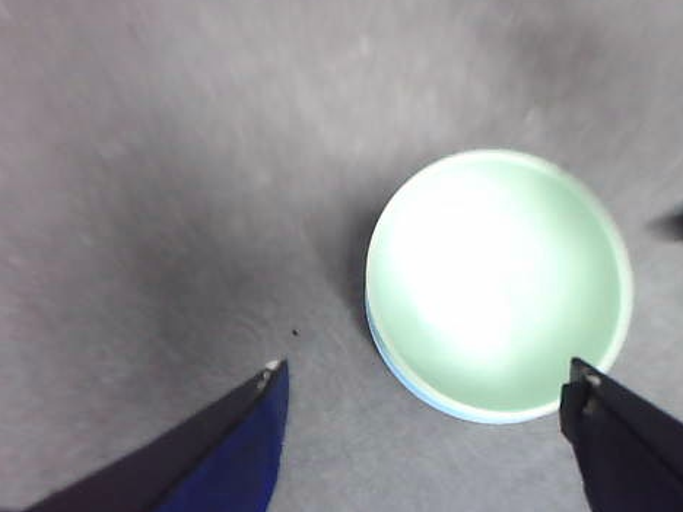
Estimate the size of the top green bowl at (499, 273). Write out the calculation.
Actual size: about 15.1 cm
Opposite edges: (499, 150), (499, 422)
Size in the image = 422 - 150 = 272 px
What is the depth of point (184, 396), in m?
0.370
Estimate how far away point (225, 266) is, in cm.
40.3
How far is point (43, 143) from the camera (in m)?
0.418
